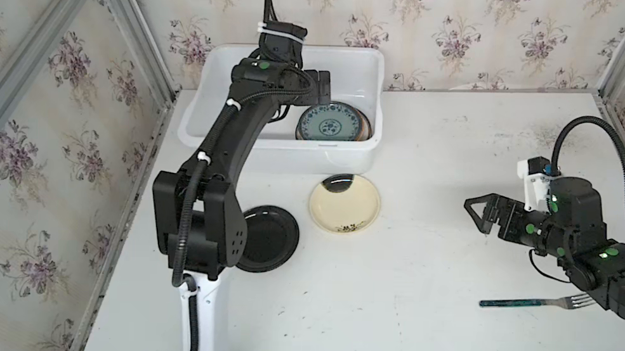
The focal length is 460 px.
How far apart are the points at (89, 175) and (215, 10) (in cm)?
46.7
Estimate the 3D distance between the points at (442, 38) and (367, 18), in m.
0.20
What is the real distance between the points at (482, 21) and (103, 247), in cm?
100.4
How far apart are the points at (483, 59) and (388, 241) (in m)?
0.56
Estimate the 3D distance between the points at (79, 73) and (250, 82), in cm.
47.6
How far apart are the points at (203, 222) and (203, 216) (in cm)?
0.8
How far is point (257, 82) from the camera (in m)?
0.67
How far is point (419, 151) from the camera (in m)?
1.12
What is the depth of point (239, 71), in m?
0.69
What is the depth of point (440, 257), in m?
0.95
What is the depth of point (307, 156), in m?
1.08
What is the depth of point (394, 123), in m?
1.18
